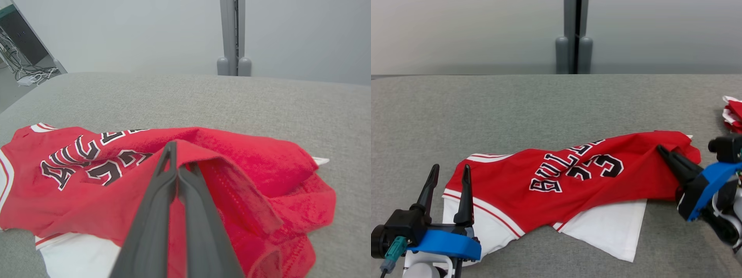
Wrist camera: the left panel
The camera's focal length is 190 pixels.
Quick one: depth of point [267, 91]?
29 cm
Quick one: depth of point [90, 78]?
48 cm
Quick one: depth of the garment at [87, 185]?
20 cm
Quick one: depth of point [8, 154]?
28 cm
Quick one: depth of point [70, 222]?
17 cm
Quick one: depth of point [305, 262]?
13 cm
